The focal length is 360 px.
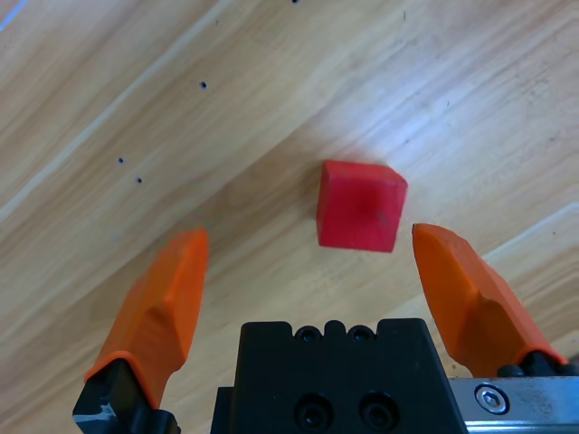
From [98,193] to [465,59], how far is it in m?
0.233

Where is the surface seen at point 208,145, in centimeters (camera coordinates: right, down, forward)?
(-4.8, -4.5, 21.4)

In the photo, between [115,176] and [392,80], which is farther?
[115,176]

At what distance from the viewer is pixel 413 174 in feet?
0.710

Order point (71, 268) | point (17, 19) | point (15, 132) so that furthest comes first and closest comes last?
1. point (71, 268)
2. point (15, 132)
3. point (17, 19)

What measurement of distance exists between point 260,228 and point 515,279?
0.576 feet

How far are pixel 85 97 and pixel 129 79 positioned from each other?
3.0 centimetres

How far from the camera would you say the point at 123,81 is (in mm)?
203

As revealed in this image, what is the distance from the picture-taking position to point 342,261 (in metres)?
0.238

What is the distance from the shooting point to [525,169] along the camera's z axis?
213mm

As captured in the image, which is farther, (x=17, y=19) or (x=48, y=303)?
(x=48, y=303)

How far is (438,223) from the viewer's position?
0.227m

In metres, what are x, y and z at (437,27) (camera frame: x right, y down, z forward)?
(0.080, -0.103, 0.189)

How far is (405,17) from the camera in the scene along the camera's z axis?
188 millimetres

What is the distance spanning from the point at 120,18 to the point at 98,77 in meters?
0.035

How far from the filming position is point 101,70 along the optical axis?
201mm

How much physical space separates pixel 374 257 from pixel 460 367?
0.390ft

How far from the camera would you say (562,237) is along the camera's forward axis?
0.227 m

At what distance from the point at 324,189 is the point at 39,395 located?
0.288 m

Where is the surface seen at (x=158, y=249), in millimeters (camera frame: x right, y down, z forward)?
(-87, 20, 239)

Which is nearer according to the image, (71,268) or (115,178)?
(115,178)

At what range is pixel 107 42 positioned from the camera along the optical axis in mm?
196

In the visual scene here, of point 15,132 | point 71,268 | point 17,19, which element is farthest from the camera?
point 71,268
